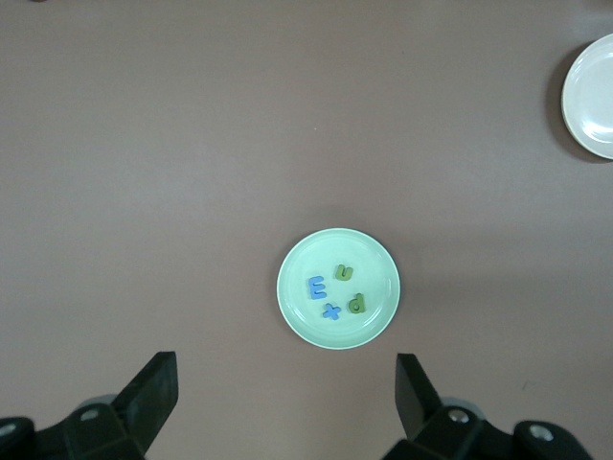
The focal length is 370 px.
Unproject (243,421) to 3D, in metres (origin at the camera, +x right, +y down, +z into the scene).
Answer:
(-0.115, 0.327, 0.646)

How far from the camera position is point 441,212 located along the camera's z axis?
621 millimetres

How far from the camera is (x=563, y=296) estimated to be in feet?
2.07

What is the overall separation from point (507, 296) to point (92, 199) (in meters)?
0.72

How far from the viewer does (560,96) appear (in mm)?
609

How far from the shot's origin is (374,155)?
615mm

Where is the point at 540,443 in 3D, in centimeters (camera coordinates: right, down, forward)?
(5.7, 5.2, 9.2)

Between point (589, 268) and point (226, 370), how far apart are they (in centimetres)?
64.6

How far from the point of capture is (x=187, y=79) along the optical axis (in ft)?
1.99

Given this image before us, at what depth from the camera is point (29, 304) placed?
24.86 inches

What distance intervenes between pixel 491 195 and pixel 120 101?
0.64 m

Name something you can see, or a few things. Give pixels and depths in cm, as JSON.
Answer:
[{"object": "beige plate", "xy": [590, 97], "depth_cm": 59.4}, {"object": "green plate", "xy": [337, 287], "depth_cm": 62.4}]

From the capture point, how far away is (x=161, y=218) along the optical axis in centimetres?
62.2

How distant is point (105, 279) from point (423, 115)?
1.975 feet

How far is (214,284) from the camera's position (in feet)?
2.07
